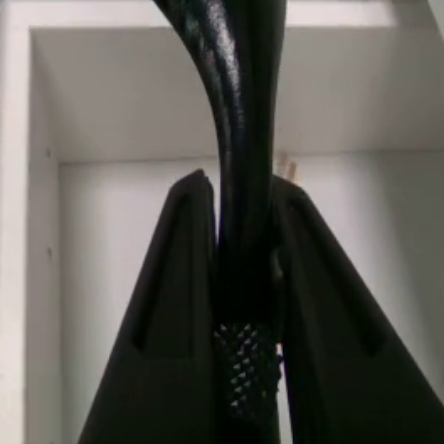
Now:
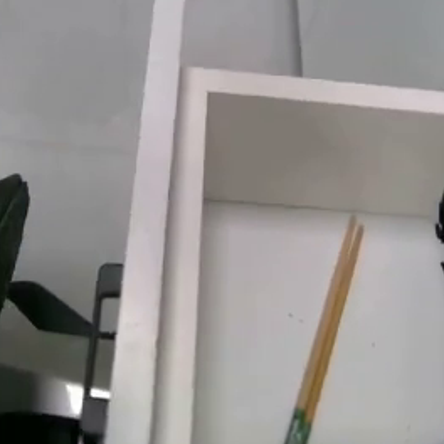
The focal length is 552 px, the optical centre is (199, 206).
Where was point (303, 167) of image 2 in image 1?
[174, 112]
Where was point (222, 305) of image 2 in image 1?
[102, 284]
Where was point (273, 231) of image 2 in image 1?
[154, 191]
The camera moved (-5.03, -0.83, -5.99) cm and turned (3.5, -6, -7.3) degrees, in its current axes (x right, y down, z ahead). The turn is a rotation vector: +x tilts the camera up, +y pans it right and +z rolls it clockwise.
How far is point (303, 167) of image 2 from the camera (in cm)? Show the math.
Match in image 1: (174, 112)
Lens distortion: small
Without the rotation = (174, 112) rotated by (-3.5, 6, 7.3) degrees = (242, 147)
Disparity in x = 242 - 303 = -61 px
Pixels from centre = 242 - 199 = 43 px
Depth = (focal length * move right - pixels from centre * move ahead) / disparity = (552 * (-5.03) - 43 * (-5.99)) / (-61) = (-2776.56 - (-257.57)) / (-61) = -2518.99 / (-61) = 41.3 cm
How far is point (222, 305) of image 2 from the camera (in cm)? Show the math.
Match in image 1: (102, 284)
Lens distortion: small
Without the rotation = (102, 284) rotated by (-3.5, 6, 7.3) degrees = (149, 308)
Disparity in x = 149 - 222 = -73 px
Pixels from centre = 149 - 199 = -50 px
Depth = (focal length * move right - pixels from centre * move ahead) / disparity = (552 * (-5.03) - (-50) * (-5.99)) / (-73) = (-2776.56 - 299.5) / (-73) = -3076.06 / (-73) = 42.1 cm
